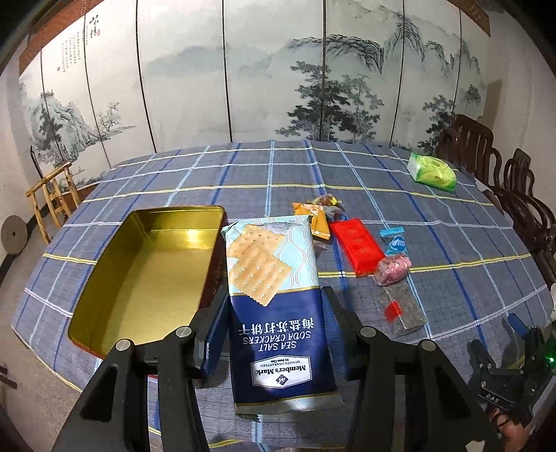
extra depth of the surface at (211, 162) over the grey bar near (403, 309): 0.330 meters
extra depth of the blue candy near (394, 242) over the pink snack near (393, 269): 0.045 meters
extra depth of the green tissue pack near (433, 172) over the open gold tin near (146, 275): 0.161 meters
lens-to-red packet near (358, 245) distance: 0.289 meters
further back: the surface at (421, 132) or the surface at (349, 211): The surface at (421, 132)
